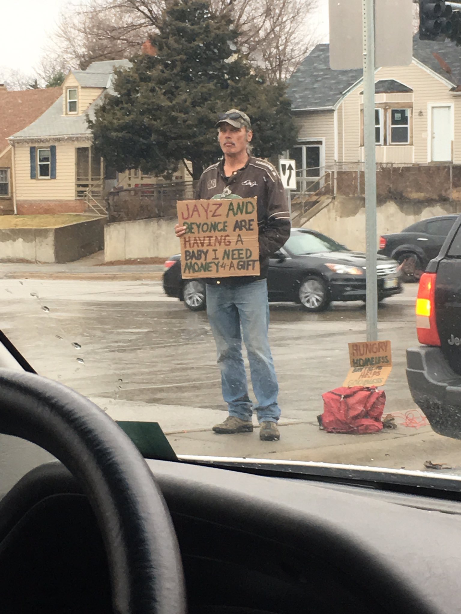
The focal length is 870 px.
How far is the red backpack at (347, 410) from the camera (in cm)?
450.4
